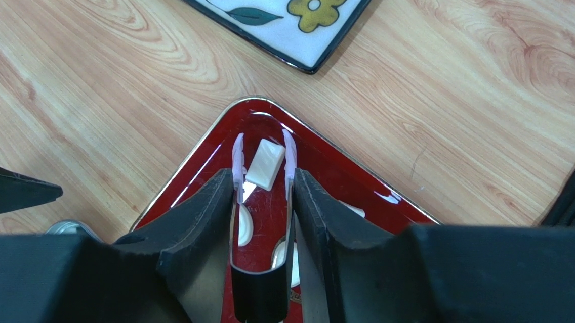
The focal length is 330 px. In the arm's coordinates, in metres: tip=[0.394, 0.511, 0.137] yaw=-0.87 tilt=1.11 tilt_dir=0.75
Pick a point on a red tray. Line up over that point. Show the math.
Red tray: at (253, 116)
Where the gripper would land: (276, 193)
Offset right in the picture ≈ -0.017 m
Offset up in the picture ≈ 0.060 m
Picture right, in the arm's axes = (cos(yaw), sin(yaw)) = (cos(-0.87), sin(-0.87)) = (0.645, -0.764)
Picture up, in the arm's axes = (-sin(yaw), cos(yaw)) = (0.764, 0.645)
Move = offset right × picture right + offset up × picture up = -0.017 × (0.645, -0.764) + 0.060 × (0.764, 0.645) = (0.035, 0.052) m
New position = tip + move = (0.394, 0.511) + (0.035, 0.052) = (0.429, 0.563) m
Distance to move = √(0.035² + 0.052²) = 0.063 m
Lined up before the move (within 0.02 m)? 0.063 ≥ 0.02, so no
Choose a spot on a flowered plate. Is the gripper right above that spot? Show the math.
Flowered plate: at (289, 3)
Where the gripper would land: (276, 193)
Offset right in the picture ≈ 0.015 m
Offset up in the picture ≈ 0.154 m
Picture right, in the arm's axes = (cos(yaw), sin(yaw)) = (cos(-0.87), sin(-0.87)) = (0.645, -0.764)
Picture up, in the arm's axes = (-sin(yaw), cos(yaw)) = (0.764, 0.645)
Move = offset right × picture right + offset up × picture up = 0.015 × (0.645, -0.764) + 0.154 × (0.764, 0.645) = (0.127, 0.088) m
New position = tip + move = (0.394, 0.511) + (0.127, 0.088) = (0.521, 0.599) m
Distance to move = √(0.127² + 0.088²) = 0.155 m
Lined up (within 0.02 m)? 0.155 ≥ 0.02, so no
